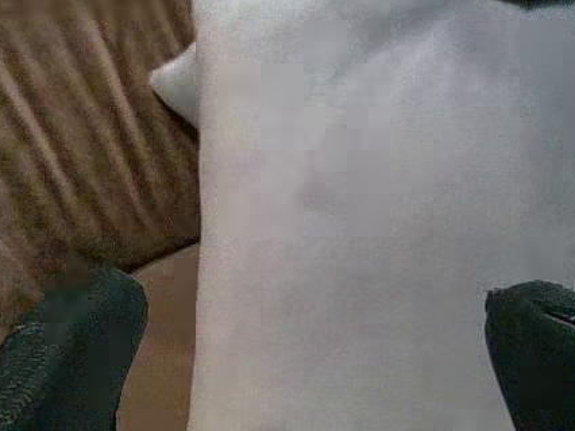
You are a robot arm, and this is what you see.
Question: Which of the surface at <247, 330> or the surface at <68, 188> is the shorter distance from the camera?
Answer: the surface at <247, 330>

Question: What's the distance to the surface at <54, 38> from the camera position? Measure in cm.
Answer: 55.3 centimeters

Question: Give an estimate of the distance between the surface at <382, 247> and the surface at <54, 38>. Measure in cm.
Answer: 44.4 centimeters

